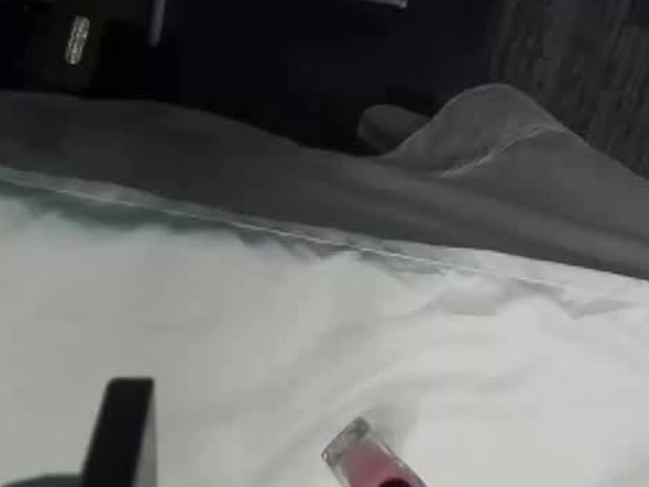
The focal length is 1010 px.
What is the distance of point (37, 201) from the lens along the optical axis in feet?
1.290

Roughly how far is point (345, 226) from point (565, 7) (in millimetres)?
1032

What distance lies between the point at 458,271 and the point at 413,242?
25 mm

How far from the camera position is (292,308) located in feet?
1.430

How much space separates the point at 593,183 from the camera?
68.6 centimetres

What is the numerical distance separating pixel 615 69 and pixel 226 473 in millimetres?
1135

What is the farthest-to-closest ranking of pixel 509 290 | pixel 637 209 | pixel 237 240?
1. pixel 637 209
2. pixel 509 290
3. pixel 237 240

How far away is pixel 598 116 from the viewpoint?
1.446 m

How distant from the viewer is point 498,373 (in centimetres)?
47.7

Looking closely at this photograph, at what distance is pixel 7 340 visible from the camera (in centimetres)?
40.0

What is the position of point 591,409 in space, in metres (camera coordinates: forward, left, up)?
(0.499, -0.128, -0.080)

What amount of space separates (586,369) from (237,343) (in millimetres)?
173

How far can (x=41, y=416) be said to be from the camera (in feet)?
1.354

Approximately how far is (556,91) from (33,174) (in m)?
1.116

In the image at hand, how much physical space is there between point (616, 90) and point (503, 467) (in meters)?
1.052

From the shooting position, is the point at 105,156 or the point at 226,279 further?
the point at 105,156

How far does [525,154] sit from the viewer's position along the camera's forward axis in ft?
2.506

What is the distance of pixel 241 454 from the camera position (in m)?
0.446

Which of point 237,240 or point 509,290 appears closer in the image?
point 237,240

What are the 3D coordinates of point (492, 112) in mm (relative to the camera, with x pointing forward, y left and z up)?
(845, -136, 107)

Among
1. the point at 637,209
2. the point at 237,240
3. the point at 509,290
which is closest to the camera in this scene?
the point at 237,240

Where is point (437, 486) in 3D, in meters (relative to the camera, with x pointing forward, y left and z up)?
(0.483, -0.053, -0.116)
